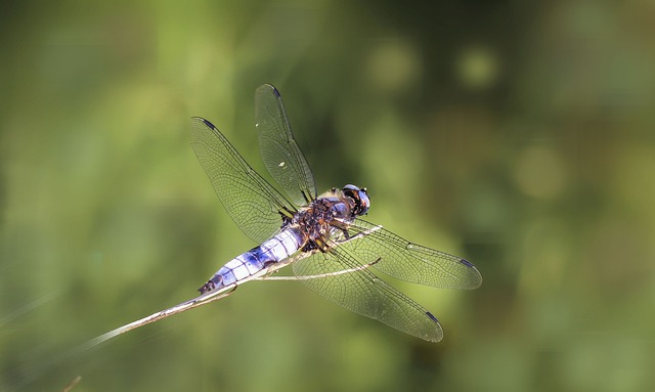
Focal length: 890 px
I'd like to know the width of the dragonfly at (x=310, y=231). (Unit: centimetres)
approximately 6.0 centimetres
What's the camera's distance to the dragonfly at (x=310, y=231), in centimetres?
approximately 17.3 centimetres
